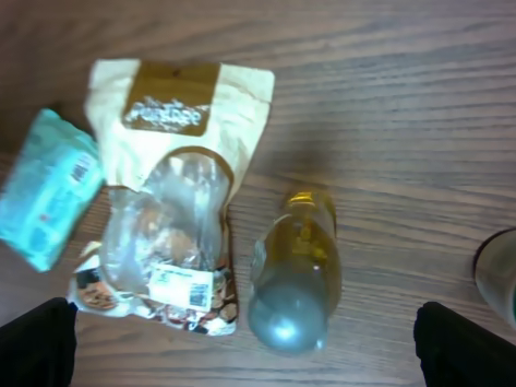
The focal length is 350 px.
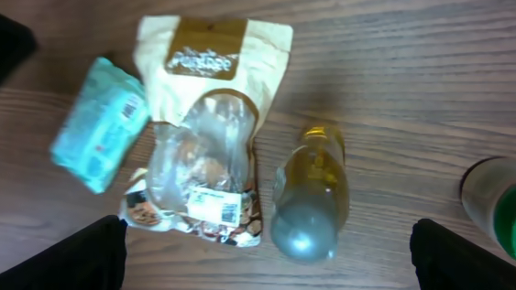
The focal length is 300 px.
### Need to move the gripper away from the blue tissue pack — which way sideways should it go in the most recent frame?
right

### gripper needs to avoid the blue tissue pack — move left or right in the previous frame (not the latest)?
right

